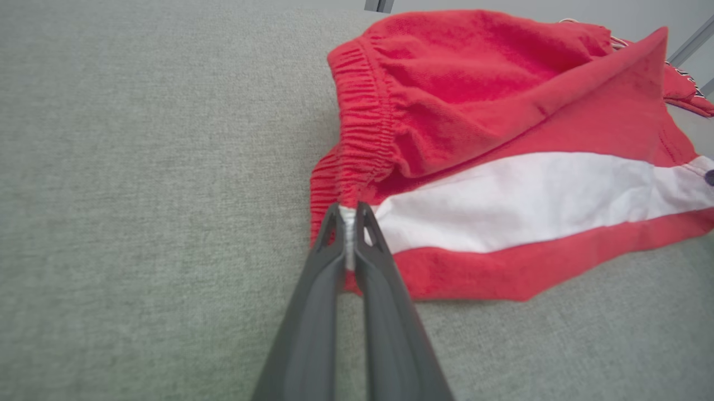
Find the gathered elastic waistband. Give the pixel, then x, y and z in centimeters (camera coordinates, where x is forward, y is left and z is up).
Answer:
[365, 122], at (10.4, -0.3, 2.5)

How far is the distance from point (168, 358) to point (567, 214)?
0.17 m

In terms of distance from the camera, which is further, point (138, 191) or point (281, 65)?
point (281, 65)

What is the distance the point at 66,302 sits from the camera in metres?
0.09

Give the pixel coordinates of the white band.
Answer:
[530, 195]

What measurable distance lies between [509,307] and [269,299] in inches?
4.14

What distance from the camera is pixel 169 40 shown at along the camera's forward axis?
7.59 inches

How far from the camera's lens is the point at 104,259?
9.8 cm

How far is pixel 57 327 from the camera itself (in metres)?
0.08

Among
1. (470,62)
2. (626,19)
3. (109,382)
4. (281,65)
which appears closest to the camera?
(109,382)

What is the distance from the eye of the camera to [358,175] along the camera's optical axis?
104mm

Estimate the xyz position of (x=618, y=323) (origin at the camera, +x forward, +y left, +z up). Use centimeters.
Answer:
(13.1, -13.1, -6.7)

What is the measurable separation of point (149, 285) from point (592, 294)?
0.20m

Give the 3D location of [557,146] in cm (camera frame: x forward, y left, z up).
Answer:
(13.6, -10.0, 2.2)

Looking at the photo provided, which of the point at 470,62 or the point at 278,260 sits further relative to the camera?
the point at 470,62

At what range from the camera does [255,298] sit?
0.10 meters

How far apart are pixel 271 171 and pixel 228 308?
0.06 m

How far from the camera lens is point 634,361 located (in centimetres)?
12.2

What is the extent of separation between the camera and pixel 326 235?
87mm
